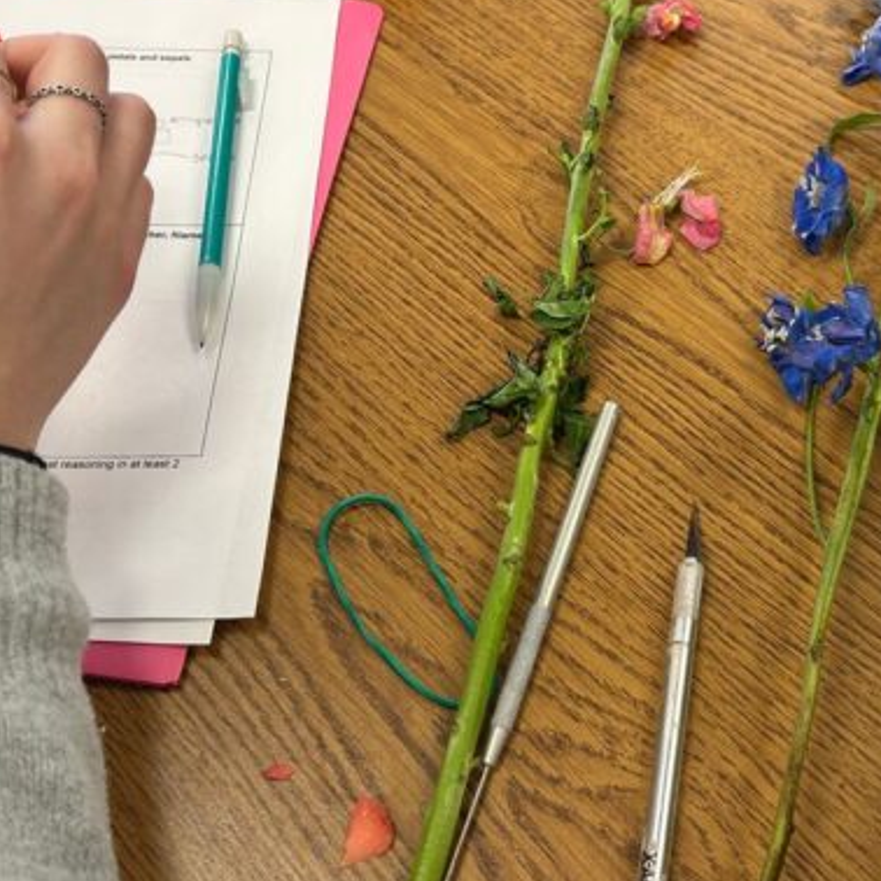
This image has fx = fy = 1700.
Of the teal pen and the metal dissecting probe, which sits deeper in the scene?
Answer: The teal pen.
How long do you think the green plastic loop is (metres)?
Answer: Approximately 0.082 meters.
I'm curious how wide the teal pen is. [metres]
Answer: Approximately 0.009 meters.
